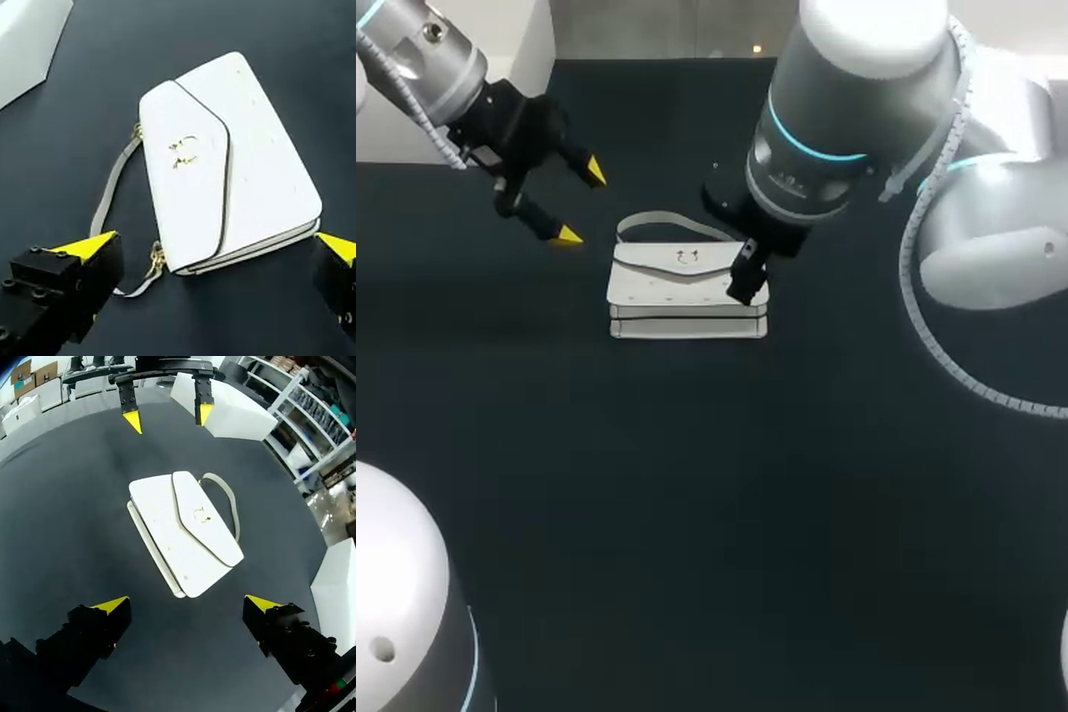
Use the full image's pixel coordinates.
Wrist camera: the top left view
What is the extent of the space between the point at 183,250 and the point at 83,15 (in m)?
0.695

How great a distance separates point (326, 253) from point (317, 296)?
16.1 centimetres

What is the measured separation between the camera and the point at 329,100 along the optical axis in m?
0.281

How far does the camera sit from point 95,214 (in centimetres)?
32.7

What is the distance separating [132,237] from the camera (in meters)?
0.303

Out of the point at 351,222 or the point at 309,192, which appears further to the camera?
the point at 351,222

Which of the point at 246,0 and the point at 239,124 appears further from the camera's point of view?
the point at 246,0

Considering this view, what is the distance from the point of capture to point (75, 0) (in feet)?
2.401

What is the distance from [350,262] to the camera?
0.074 metres

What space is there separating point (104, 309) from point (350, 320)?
268 mm

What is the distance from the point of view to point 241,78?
0.880 feet

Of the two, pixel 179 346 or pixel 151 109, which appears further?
pixel 151 109

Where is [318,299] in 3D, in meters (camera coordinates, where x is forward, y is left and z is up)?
(0.209, -0.119, -0.112)

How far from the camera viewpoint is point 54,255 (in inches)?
3.39

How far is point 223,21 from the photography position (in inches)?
16.03

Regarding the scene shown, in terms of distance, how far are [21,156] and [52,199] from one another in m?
0.140

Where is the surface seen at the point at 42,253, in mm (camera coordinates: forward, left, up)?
(85, 47, -27)
